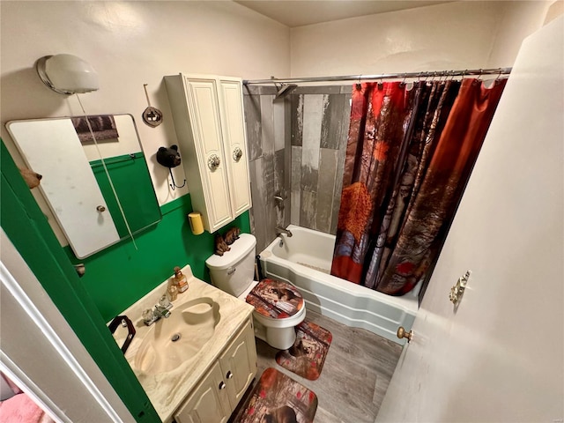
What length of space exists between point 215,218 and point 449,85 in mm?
1532

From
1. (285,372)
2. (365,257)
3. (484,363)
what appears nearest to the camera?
(484,363)

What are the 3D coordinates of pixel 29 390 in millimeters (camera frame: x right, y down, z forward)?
(-380, 270, 333)

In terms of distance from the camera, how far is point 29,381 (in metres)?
0.33

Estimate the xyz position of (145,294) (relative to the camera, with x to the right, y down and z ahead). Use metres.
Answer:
(-0.74, 0.45, 1.20)

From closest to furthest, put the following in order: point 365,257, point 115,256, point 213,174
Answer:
point 115,256
point 213,174
point 365,257

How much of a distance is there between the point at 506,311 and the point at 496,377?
100 mm

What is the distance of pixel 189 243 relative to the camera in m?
1.40

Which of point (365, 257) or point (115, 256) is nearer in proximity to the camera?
point (115, 256)

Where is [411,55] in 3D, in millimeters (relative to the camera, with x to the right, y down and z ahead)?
(1002, -1205, 1705)

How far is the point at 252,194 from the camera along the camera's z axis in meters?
1.81

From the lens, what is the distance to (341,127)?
6.51ft

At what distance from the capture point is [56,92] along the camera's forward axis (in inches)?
30.5

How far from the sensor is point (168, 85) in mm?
1066

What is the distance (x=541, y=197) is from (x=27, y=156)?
130 centimetres

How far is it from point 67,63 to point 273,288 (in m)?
1.58

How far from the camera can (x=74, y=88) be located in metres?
0.73

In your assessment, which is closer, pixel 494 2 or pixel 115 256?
pixel 115 256

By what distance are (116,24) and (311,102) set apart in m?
1.47

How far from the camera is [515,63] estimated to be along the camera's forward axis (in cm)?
55

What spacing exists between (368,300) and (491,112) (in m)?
1.41

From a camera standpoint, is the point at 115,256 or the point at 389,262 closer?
the point at 115,256

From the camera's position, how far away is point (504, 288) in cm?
37
